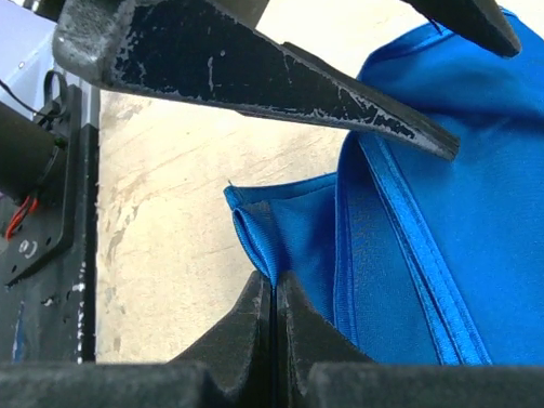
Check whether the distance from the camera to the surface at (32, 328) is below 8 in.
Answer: no
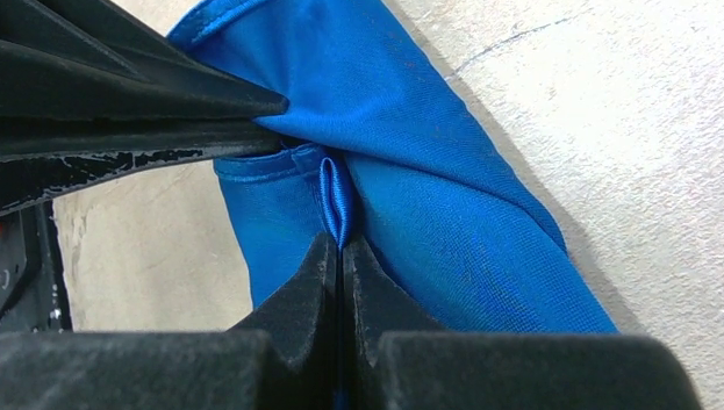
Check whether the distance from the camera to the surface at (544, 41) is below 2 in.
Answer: no
